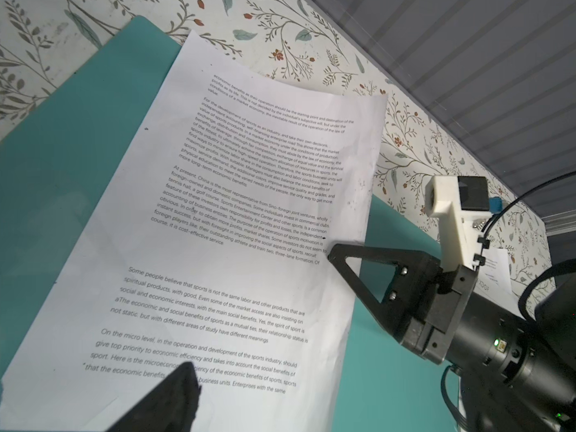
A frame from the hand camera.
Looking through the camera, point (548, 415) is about 17.0 centimetres away.
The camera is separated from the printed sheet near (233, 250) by 24.5 centimetres.
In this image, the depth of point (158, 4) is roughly 27.8 centimetres.
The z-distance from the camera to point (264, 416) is 22.0 centimetres.
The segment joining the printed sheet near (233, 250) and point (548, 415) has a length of 26.6 centimetres.
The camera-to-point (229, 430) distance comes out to 20.8 centimetres.
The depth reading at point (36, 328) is 18.2 centimetres.
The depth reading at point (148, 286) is 21.2 centimetres.
